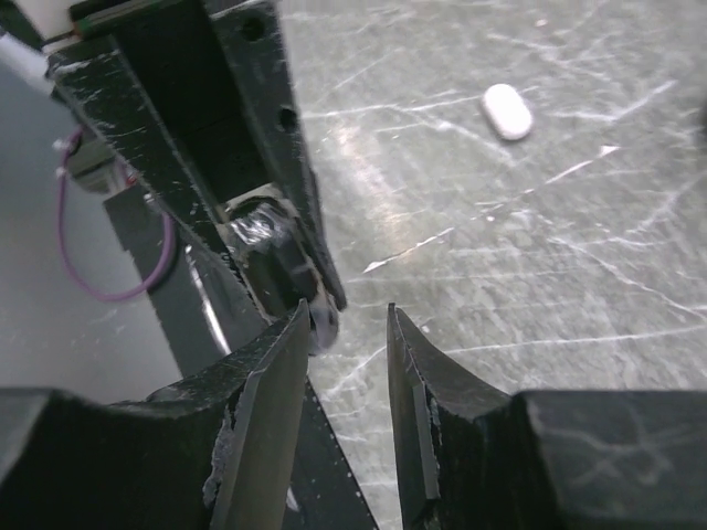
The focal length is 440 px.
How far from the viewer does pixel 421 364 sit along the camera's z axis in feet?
0.303

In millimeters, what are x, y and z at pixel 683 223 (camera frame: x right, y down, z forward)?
(361, -44, 482)

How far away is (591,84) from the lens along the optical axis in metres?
0.511

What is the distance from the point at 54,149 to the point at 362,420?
18.41 inches

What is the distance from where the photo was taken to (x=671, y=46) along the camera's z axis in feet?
1.700

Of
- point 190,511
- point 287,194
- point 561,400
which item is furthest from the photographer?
point 287,194

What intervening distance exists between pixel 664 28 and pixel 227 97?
0.597 m

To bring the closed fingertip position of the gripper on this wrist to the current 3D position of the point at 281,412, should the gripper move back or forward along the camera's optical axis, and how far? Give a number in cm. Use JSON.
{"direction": "back", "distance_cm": 4.1}

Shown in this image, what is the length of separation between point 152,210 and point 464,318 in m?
0.363

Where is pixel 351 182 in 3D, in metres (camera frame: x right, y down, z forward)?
(-0.011, -0.091, 0.493)

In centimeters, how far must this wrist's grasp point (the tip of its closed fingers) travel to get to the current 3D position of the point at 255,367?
6.0

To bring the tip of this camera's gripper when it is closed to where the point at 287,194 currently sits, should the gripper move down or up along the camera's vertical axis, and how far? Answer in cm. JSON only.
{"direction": "up", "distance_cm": 4.5}

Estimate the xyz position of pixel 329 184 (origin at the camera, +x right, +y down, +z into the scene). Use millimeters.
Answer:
(-36, -88, 493)

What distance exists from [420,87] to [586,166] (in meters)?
0.212

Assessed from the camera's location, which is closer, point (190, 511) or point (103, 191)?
point (190, 511)

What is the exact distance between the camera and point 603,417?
0.032 meters

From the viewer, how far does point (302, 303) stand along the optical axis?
0.155 meters

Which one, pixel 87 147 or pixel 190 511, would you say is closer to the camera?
pixel 190 511

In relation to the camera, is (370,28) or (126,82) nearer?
(126,82)

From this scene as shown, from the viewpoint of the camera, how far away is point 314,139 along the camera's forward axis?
0.502 meters

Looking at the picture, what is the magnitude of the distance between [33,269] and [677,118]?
756mm

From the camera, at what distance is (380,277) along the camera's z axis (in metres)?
0.474

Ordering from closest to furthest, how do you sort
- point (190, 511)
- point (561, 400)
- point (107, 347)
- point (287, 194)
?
1. point (561, 400)
2. point (190, 511)
3. point (287, 194)
4. point (107, 347)

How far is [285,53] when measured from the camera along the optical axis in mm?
150

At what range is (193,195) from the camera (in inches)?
6.29

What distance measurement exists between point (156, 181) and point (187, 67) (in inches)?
1.61

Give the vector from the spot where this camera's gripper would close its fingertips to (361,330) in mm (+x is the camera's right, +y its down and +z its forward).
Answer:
(6, 54, 316)
